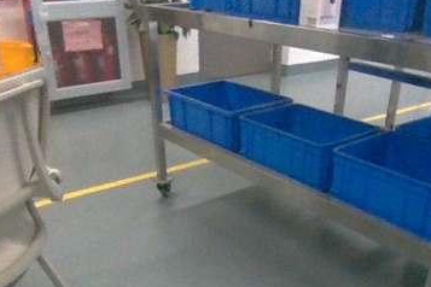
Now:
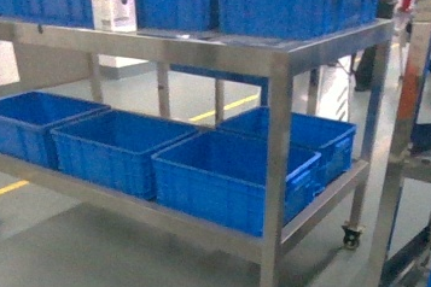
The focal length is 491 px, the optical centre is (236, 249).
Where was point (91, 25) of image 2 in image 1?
[295, 22]
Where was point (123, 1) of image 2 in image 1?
[331, 1]
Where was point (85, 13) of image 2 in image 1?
[290, 11]
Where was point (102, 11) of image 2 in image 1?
[309, 9]
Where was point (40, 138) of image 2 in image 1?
[228, 122]
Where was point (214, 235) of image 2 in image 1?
[384, 233]
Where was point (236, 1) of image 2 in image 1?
out of view
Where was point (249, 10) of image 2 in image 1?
out of view
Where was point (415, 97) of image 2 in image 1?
out of view
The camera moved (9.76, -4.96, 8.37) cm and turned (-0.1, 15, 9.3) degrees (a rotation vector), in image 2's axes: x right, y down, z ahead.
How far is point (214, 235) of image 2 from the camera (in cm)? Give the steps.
Match in image 1: (384, 233)
Lens distortion: small
Without the rotation = (384, 233) rotated by (0.1, -15, -9.3) degrees = (247, 220)
Shift in x = 247 - 214 = 33 px
Pixels from centre = 247 - 236 = 11 px
Depth = (focal length * move right - pixels from centre * move ahead) / shift = (491 * 9.76 - 11 * 8.37) / 33 = (4792.16 - 92.07) / 33 = 4700.09 / 33 = 142.4 cm
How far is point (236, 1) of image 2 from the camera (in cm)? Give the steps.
Match in image 1: out of view, so can't triangulate
Depth ~ 136.1 cm
